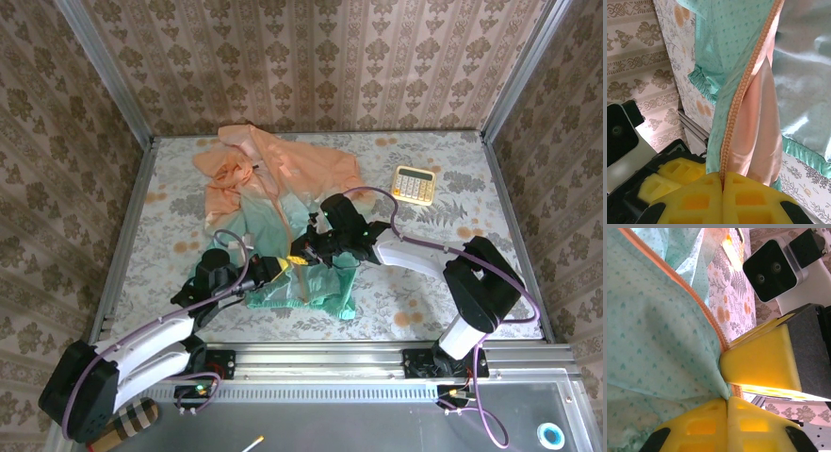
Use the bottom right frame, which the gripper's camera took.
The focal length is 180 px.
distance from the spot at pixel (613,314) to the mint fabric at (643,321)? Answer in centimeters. About 1.5 cm.
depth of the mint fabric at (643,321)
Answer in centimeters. About 9.2 cm.
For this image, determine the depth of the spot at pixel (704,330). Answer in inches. About 3.7 in.
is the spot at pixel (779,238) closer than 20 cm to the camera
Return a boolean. True
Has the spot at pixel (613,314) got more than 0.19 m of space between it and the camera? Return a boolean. False
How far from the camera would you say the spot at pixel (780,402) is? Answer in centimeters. About 73.6 cm.
